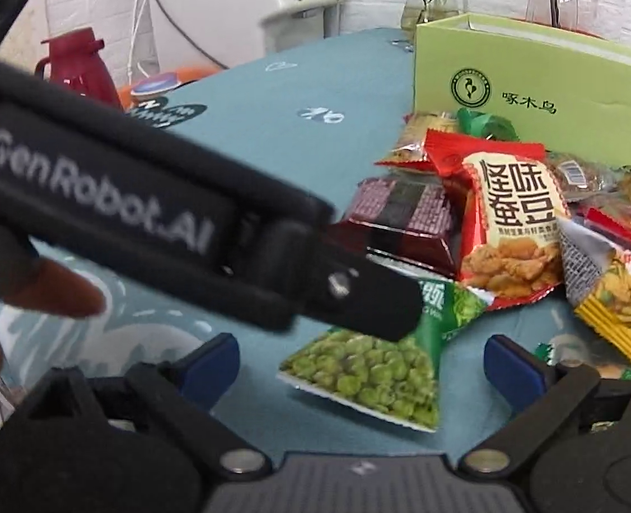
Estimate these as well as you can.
### farther from camera: pixel 168,189 or pixel 383,118? Use a full sentence.
Between pixel 383,118 and pixel 168,189, the one that lies farther from the camera is pixel 383,118.

### How far is pixel 403,45 from where the picture was taken (inches)? A rough figure will do. Use a full sentence.
Pixel 403,45 has a depth from the camera of 26in.

### What is the distance between the camera and pixel 484,7 (inches)? A rough figure will do. Use a full sentence.
Judging by eye, pixel 484,7 is 27in from the camera.

### Depth of pixel 409,317 from the viewer (inches)? A rough figure will do. Use a full sentence.
The depth of pixel 409,317 is 4in.

### So how far away from us is pixel 503,129 in this picture (inches)? A rough figure will do. Use a full sentence.
The camera is separated from pixel 503,129 by 11in.

### From where this photo was taken, how far away is pixel 625,19 (inches)? A rough figure will do. Use a full sentence.
The scene depth at pixel 625,19 is 20in.

### Give the 3D distance separating pixel 168,189 and pixel 625,19. I need it in inches. A rough figure will do. Use a full sentence.
distance from pixel 168,189 to pixel 625,19 is roughly 34in

